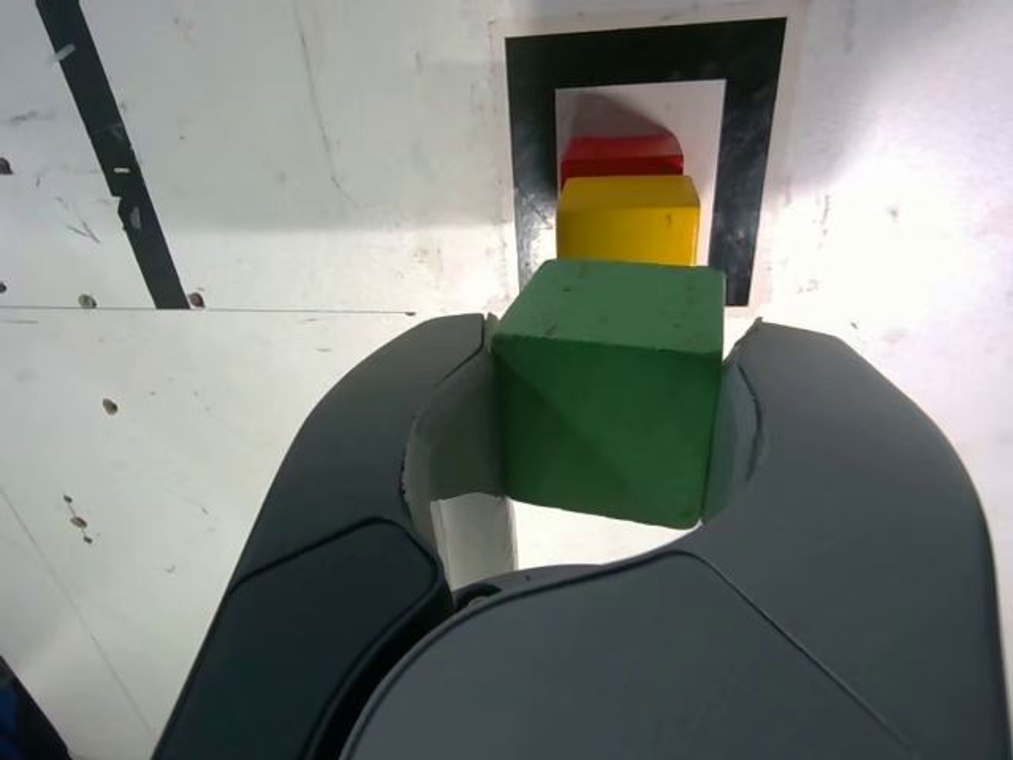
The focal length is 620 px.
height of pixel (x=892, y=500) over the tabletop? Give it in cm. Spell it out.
Twenty centimetres
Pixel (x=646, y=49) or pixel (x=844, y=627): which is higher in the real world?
Pixel (x=844, y=627)
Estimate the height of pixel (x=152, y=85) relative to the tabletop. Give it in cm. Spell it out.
Zero centimetres
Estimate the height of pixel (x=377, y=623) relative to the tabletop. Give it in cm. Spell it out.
Twenty-two centimetres
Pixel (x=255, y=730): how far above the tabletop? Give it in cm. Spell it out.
Twenty-three centimetres
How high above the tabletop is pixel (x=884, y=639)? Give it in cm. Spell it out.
Twenty-two centimetres
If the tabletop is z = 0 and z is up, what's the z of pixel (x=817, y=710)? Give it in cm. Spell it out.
Twenty-two centimetres
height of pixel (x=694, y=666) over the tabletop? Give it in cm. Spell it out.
Twenty-two centimetres
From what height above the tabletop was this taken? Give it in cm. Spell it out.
Twenty-six centimetres
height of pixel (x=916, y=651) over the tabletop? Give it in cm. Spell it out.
Twenty-two centimetres
